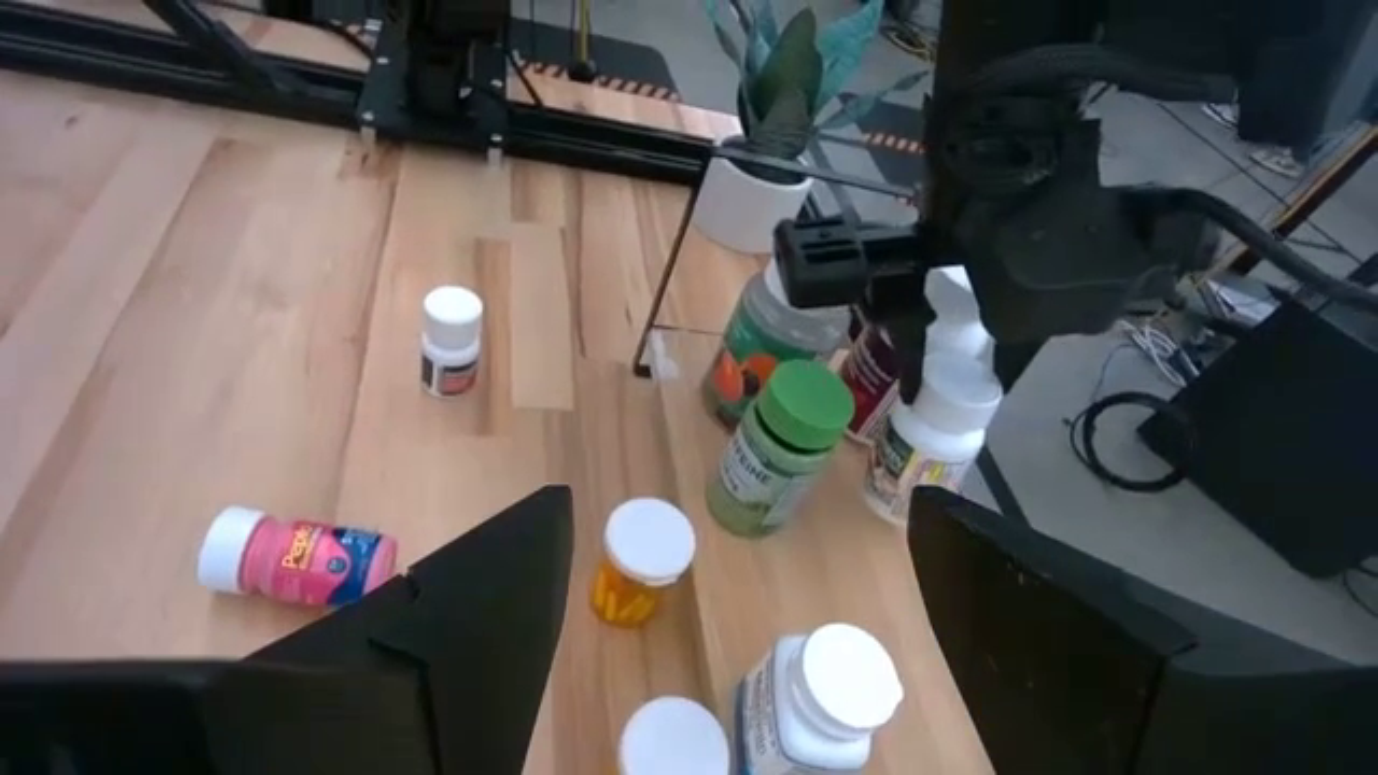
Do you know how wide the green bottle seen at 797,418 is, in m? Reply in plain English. Somewhere near 0.043 meters.
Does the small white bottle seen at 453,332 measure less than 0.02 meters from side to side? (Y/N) N
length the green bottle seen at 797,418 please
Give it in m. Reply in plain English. I'd guess 0.104 meters.
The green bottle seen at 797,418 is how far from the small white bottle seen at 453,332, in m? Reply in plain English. About 0.209 meters.
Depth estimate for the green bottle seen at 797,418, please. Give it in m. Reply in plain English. Maybe 0.321 meters.
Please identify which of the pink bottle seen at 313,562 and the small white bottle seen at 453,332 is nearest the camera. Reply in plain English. Closer: the pink bottle
